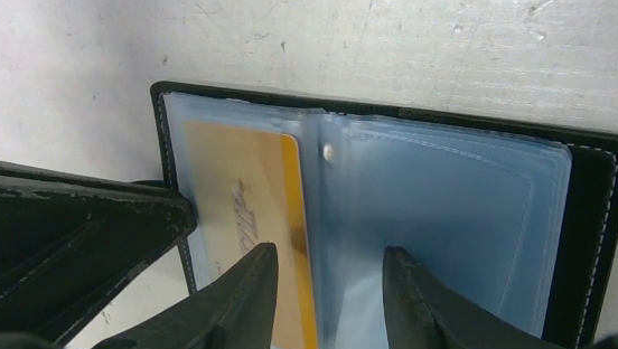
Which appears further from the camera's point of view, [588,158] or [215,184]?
[215,184]

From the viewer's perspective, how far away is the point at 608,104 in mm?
106

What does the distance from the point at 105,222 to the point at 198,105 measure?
5.0 centimetres

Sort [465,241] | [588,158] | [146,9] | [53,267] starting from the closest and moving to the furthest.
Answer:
[588,158] < [465,241] < [53,267] < [146,9]

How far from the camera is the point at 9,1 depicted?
0.23 m

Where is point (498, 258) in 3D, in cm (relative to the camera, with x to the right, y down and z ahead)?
(5.2, 2.3, 12.8)

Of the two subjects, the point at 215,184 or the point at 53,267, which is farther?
the point at 215,184

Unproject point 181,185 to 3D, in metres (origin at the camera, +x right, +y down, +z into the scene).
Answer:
(-0.049, 0.004, 0.193)

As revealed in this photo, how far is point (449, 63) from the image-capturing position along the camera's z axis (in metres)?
0.12

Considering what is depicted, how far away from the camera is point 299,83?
5.97 inches

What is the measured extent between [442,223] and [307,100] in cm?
5.5

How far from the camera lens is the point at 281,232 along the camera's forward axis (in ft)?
0.55

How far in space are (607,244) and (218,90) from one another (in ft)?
0.42

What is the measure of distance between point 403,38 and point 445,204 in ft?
0.15

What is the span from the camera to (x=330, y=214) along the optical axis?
15.5cm

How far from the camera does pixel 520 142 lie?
0.12 meters

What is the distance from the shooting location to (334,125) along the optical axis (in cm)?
14.5

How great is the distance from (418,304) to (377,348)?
0.08 metres

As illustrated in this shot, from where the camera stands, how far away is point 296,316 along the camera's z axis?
0.581 feet

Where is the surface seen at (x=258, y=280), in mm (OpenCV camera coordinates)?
(-11, 24, 111)

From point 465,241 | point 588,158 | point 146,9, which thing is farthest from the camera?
point 146,9

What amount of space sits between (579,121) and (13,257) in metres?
0.16
